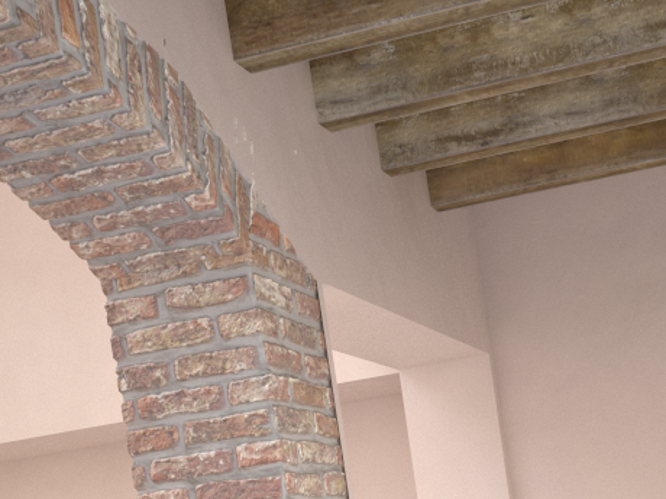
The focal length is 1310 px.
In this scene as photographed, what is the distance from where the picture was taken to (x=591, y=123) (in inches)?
167

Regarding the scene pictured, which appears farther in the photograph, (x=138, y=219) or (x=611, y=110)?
(x=611, y=110)

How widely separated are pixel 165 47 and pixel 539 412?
8.84 ft

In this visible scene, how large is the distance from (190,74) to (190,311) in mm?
531

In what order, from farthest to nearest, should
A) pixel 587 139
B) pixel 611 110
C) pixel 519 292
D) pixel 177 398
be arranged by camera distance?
pixel 519 292 > pixel 587 139 > pixel 611 110 > pixel 177 398

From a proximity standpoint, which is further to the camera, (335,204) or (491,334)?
(491,334)

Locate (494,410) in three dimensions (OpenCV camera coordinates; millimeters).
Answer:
(634, 614, 5310)

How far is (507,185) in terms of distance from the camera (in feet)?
15.9

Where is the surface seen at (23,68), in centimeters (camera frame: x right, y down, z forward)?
(-56, -31, 274)

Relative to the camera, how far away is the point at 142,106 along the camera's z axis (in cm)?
295

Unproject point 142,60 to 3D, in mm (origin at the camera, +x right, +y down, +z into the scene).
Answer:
(-380, -364, 3016)

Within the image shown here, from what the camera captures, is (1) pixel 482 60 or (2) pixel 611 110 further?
(2) pixel 611 110

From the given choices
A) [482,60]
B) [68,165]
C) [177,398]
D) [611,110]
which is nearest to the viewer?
[68,165]

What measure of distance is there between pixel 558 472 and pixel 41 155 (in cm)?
285

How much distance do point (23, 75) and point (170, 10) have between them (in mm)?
514

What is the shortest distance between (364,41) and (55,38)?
3.12 feet

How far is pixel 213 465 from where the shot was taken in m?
3.24

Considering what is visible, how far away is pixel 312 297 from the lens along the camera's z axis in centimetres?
364

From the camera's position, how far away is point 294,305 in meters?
3.51

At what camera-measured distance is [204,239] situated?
3284 millimetres

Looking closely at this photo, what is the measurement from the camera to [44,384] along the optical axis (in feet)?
20.2

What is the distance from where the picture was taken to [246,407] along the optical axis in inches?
128

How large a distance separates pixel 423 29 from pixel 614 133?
60.9 inches
